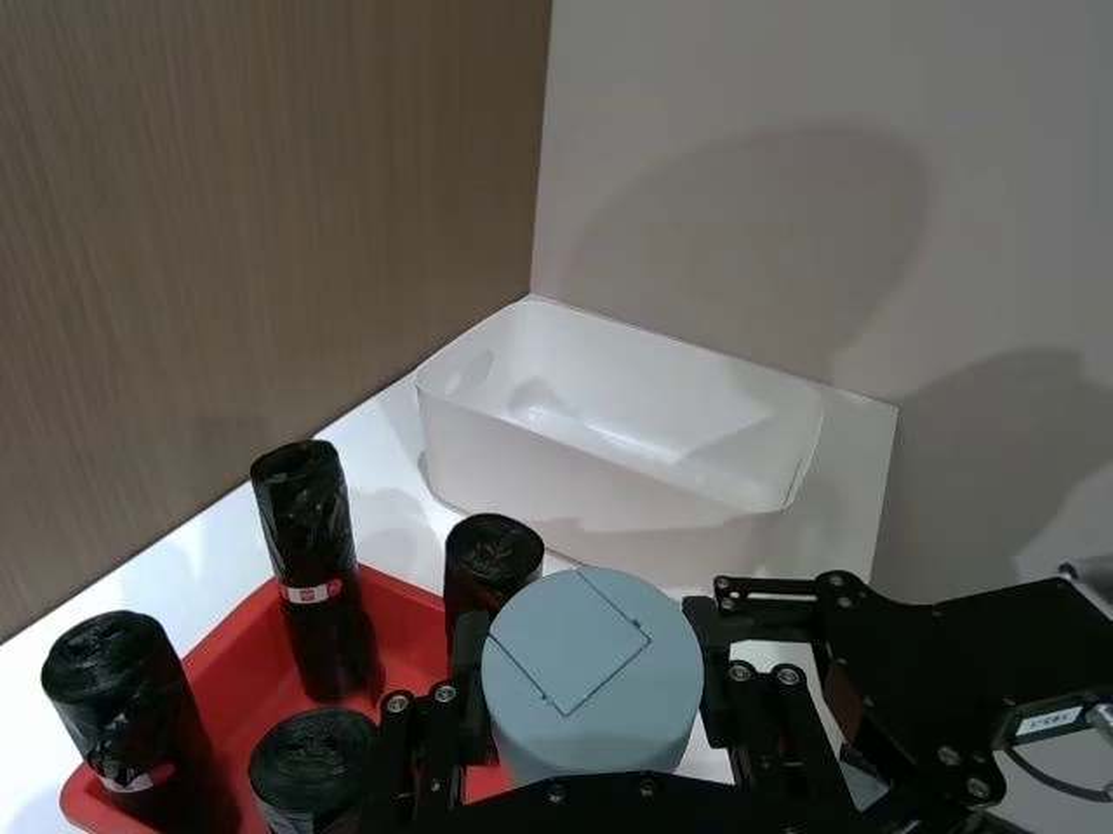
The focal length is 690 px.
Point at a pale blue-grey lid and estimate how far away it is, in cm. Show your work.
Location: (590, 668)
Edge pixels: (483, 683), (701, 663)
Apparent size = √((701 − 483)² + (683 − 663)²) = 219 px
Actual size ≈ 5.3 cm
Distance from the camera = focal length × actual size / apparent size = 690 × 5.3 / 219 = 16.7 cm
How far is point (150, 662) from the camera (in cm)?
27.3
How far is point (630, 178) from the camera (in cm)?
77.5
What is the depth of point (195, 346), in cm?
48.1
